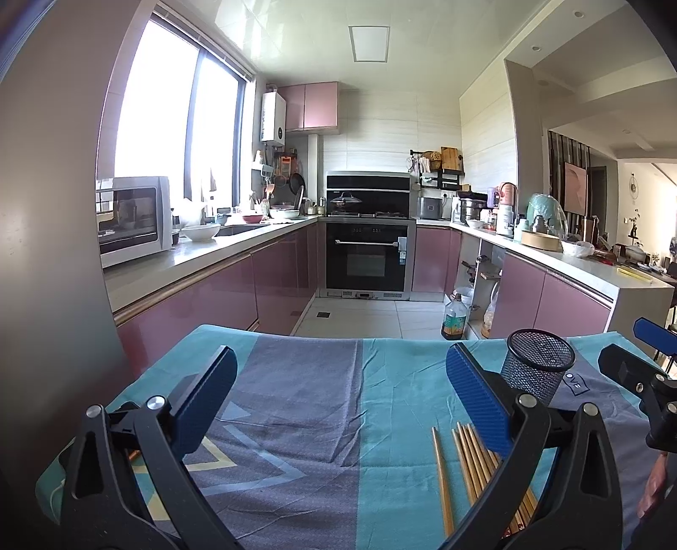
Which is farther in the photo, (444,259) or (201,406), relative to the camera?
(444,259)

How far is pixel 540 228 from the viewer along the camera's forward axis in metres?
1.124

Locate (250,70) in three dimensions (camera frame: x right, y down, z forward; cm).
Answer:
(-83.4, -186.0, 174.5)

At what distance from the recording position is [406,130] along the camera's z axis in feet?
8.291

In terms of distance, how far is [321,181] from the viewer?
2.757 metres

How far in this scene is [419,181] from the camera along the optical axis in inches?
104.49

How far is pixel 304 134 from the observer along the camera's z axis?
2.607 metres

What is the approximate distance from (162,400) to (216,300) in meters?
0.820

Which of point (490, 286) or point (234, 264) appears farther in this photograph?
point (490, 286)

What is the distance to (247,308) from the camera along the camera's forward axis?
1046mm

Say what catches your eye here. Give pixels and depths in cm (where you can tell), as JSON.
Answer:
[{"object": "mesh cup", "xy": [538, 370]}, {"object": "chopsticks", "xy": [470, 461], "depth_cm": 18.4}]

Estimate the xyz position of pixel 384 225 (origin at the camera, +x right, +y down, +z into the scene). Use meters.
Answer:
(0.392, -0.433, 2.321)

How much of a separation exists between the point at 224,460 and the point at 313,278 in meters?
2.228

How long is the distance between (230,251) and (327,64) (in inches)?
83.90

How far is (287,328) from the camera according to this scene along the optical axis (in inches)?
64.45

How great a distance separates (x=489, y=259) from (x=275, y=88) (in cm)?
252.6

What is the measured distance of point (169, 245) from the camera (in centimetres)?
70.9

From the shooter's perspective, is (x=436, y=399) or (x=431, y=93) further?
(x=431, y=93)
